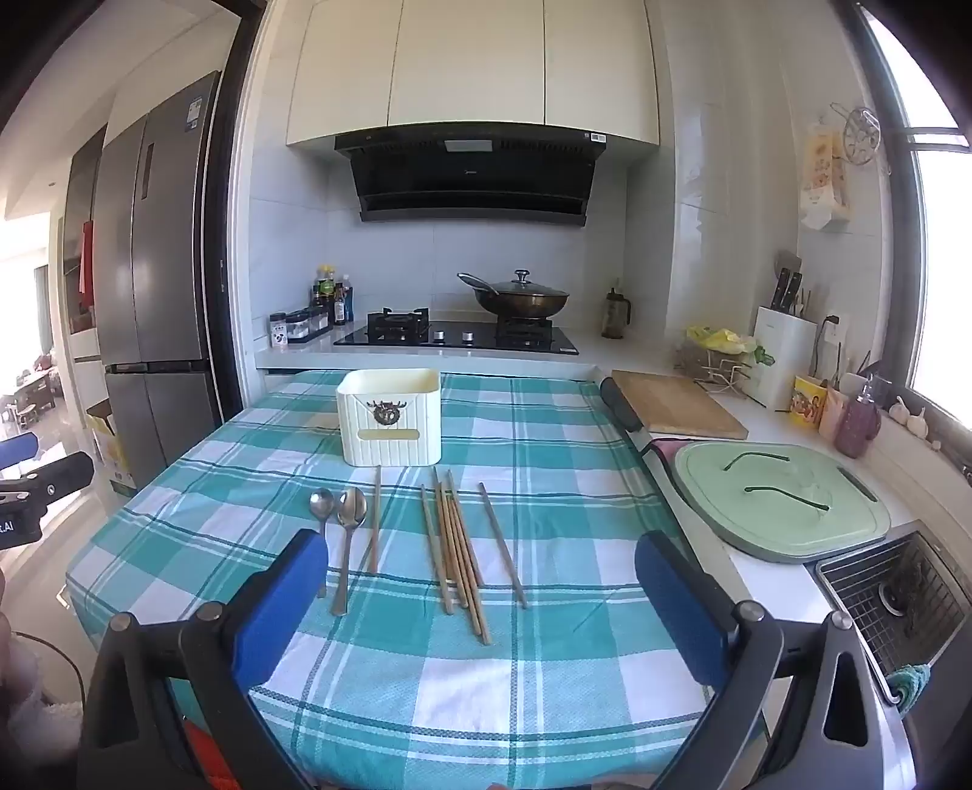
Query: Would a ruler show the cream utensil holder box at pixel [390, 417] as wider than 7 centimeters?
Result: Yes.
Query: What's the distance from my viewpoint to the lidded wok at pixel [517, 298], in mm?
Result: The lidded wok at pixel [517, 298] sits about 1091 millimeters away.
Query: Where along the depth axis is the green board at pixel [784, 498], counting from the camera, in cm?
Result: It's roughly 37.1 centimeters from the lens.
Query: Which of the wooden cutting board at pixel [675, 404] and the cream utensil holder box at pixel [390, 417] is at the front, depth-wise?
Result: The cream utensil holder box is nearer the lens.
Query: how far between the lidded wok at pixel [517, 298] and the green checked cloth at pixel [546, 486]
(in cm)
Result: Close to 71.5 centimeters.
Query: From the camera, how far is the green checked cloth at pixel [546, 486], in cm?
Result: The green checked cloth at pixel [546, 486] sits about 55.3 centimeters away.
